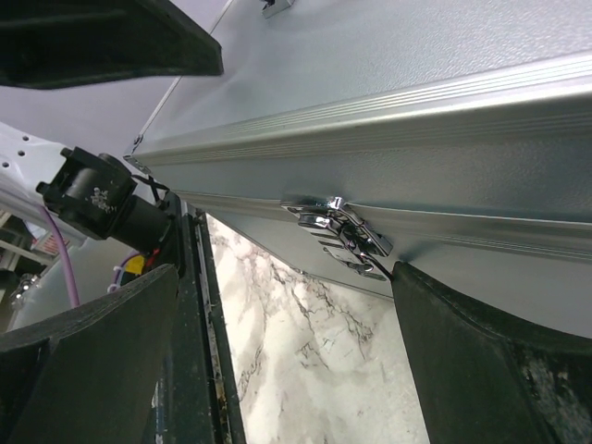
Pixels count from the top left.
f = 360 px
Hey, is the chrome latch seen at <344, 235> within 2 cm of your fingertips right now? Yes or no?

No.

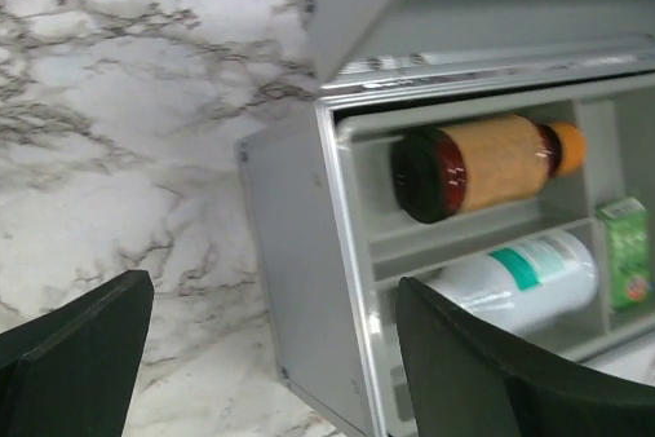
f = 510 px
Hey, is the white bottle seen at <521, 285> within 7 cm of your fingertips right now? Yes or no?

No.

